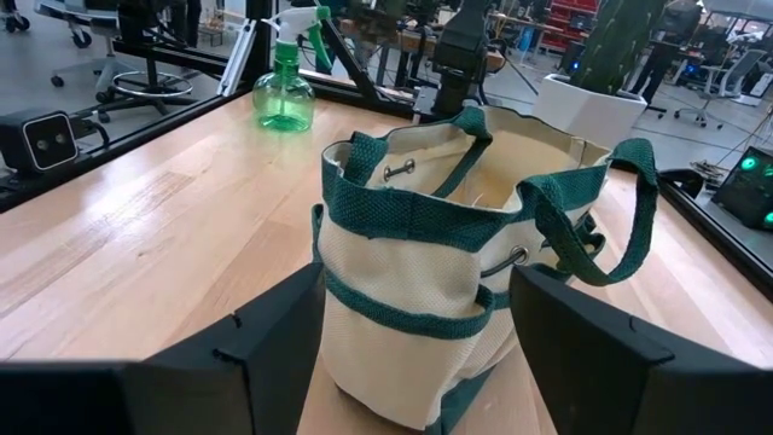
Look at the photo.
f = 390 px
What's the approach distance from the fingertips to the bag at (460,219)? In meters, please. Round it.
approximately 0.04 m
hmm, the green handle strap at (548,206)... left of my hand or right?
right
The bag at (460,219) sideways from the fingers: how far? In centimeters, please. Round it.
2 cm right
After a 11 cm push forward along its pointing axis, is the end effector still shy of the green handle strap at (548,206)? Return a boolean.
false
